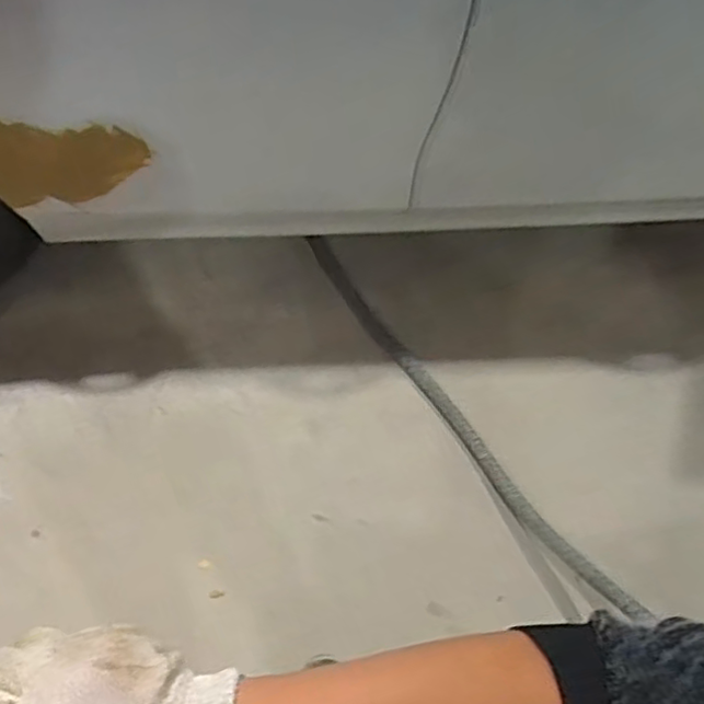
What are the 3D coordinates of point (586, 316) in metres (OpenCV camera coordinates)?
(0.533, -0.070, 1.886)

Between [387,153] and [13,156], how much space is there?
65.5 cm

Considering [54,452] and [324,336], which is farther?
[324,336]

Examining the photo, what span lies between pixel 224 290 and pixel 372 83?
673 millimetres

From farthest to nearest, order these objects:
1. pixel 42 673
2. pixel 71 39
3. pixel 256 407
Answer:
1. pixel 256 407
2. pixel 71 39
3. pixel 42 673

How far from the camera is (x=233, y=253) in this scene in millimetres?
1704

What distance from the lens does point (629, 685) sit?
0.331 meters

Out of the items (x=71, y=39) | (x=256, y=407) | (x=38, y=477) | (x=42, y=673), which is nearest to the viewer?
(x=42, y=673)

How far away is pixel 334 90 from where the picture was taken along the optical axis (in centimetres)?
121.3

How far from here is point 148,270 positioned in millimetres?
1649

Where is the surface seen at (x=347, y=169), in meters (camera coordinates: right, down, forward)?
(-0.027, -0.325, 1.335)

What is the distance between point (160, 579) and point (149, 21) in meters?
1.028

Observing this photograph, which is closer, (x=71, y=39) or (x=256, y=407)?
(x=71, y=39)

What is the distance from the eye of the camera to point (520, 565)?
59.10 inches

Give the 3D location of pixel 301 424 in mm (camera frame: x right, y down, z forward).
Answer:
(-130, 170, 1590)

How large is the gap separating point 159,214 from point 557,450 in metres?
1.230

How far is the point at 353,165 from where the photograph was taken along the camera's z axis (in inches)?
52.26

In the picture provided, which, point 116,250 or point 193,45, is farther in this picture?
point 116,250

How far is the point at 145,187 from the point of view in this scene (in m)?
1.329

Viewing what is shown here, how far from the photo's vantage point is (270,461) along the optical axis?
5.013 ft

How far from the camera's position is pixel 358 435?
1.586 m

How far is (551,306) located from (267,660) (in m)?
1.115

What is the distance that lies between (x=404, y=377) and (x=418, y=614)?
0.531m
